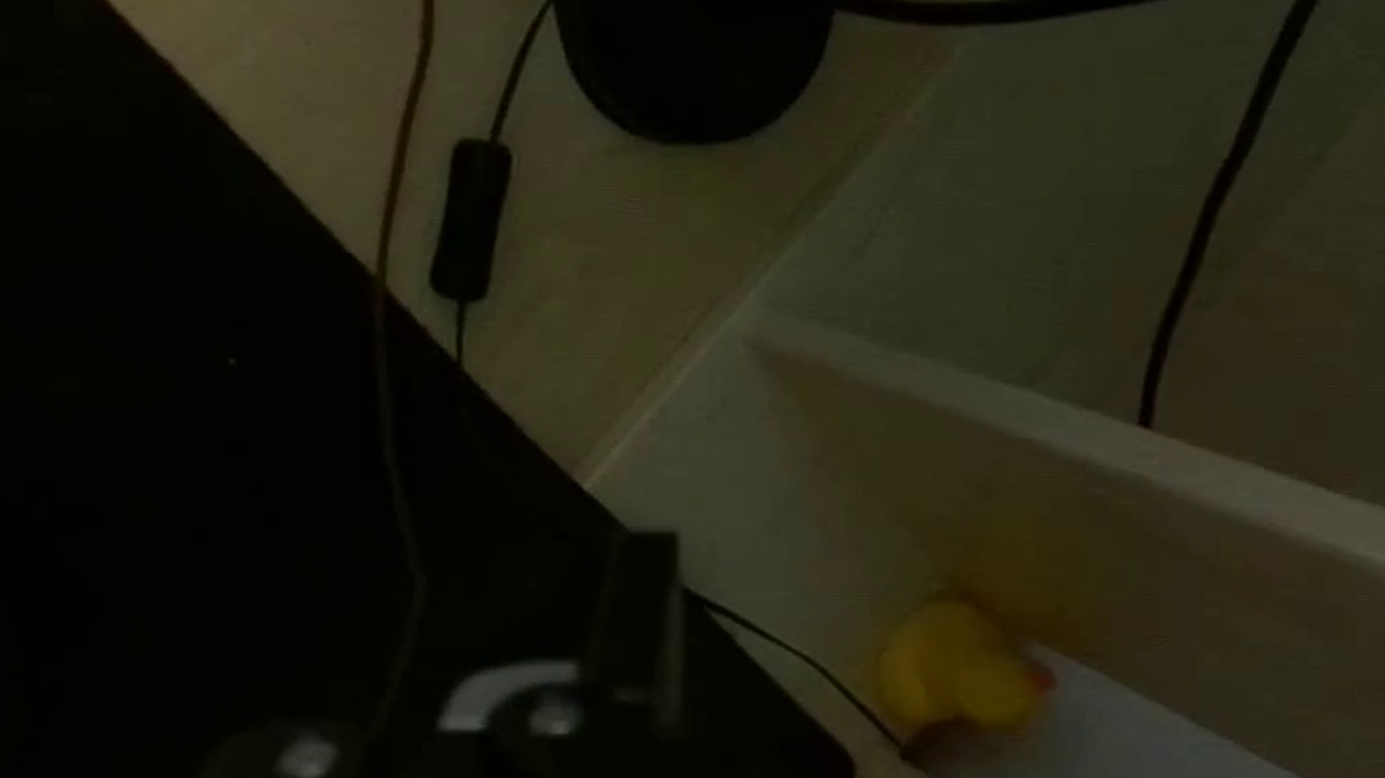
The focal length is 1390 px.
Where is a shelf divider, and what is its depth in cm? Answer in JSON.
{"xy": [1210, 499], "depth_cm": 42.9}
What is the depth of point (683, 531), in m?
0.608
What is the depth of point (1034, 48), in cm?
63.9
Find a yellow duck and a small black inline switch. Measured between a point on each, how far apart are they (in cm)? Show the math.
Yellow duck: at (958, 667), depth ≈ 67.0 cm
Small black inline switch: at (469, 221), depth ≈ 51.9 cm
Gap in the image plane ≈ 27.7 cm
Depth gap = 67.0 - 51.9 = 15.1 cm
Straight-line distance = √(gap in the image plane² + depth gap²) = √(27.7² + 15.1²) = 31.5 cm
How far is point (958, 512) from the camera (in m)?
0.601
